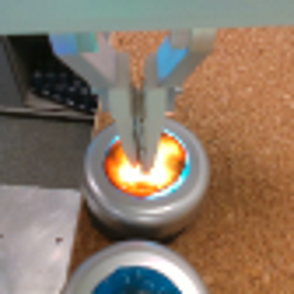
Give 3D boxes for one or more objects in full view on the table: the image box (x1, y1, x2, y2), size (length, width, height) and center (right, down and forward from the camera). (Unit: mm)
- silver round container: [84, 119, 210, 238]; [65, 58, 38]; [-1, 21, 201] mm

